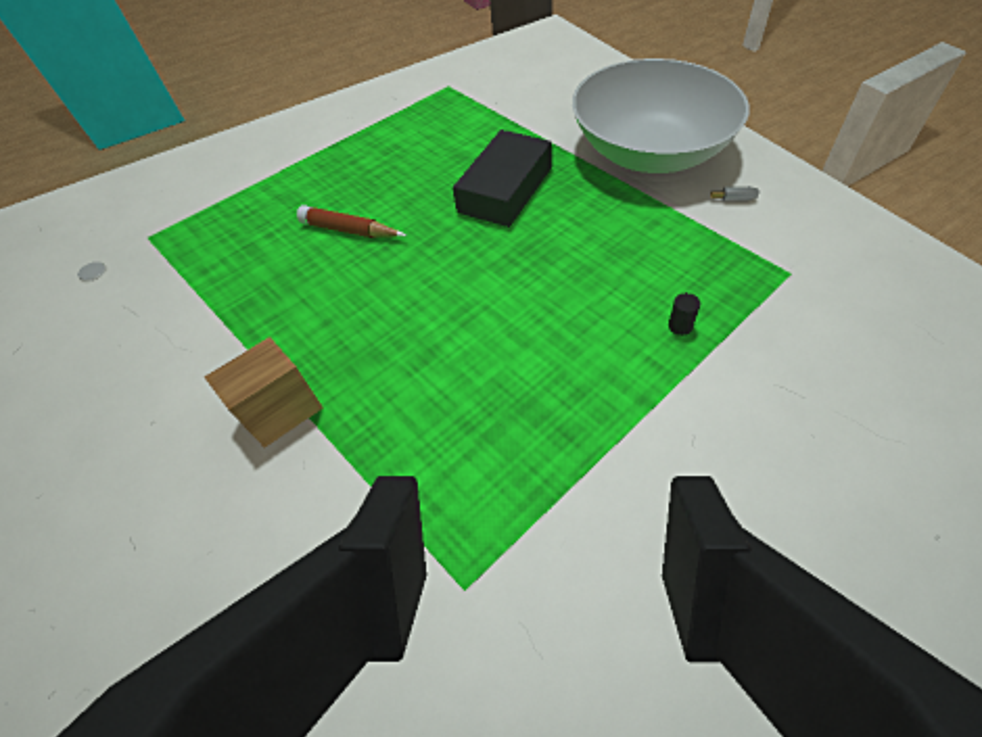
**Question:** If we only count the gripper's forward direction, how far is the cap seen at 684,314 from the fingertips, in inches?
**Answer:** 10.6

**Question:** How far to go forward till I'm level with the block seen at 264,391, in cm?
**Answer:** 19.8

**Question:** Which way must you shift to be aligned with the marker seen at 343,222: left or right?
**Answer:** left

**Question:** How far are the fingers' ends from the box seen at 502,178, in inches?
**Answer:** 15.6

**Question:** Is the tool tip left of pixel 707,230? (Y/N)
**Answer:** Y.

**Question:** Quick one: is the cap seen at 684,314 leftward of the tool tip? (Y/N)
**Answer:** N.

